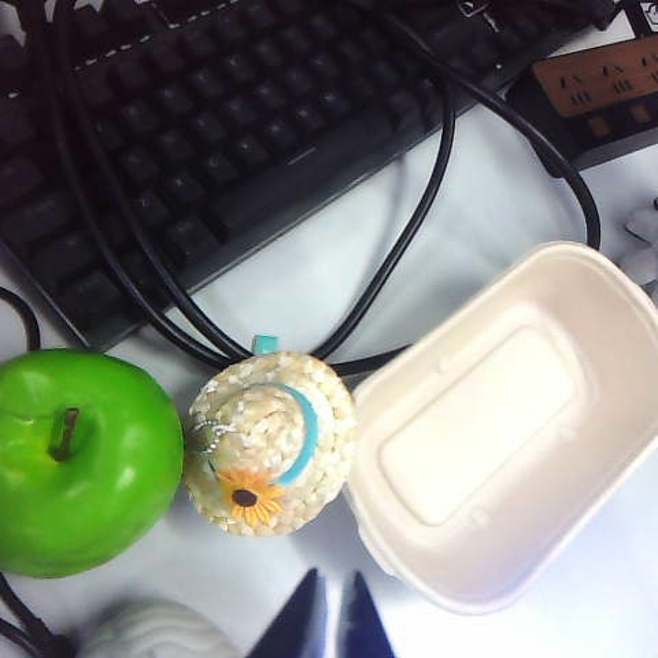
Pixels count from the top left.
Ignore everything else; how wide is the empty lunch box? 0.119 metres.
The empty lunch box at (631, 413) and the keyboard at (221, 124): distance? 0.272 metres.
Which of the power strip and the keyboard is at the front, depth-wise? The keyboard.
